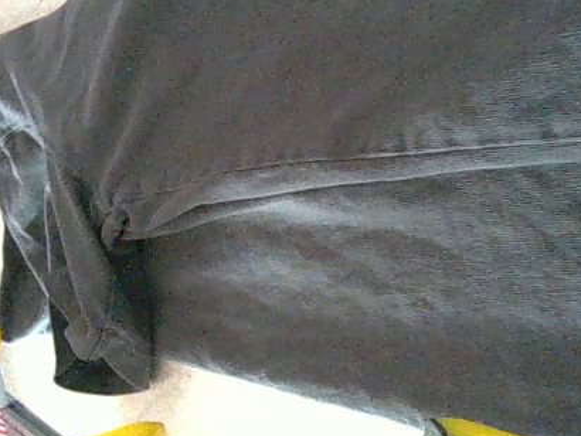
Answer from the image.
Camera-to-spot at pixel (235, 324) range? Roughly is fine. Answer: That's 303 mm.
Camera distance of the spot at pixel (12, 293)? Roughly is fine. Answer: About 459 mm from the camera.
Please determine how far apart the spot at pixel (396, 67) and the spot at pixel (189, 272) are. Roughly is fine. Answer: Approximately 177 mm.
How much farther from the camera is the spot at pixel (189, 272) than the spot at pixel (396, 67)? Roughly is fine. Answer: The spot at pixel (189, 272) is 123 mm farther back.
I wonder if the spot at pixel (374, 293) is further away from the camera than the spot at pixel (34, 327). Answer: No
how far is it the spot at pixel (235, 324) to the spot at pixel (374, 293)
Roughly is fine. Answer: Somewhere around 100 mm.
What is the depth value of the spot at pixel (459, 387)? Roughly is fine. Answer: The camera is 213 mm from the spot at pixel (459, 387).
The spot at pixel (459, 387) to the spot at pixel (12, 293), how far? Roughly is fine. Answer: They're about 386 mm apart.
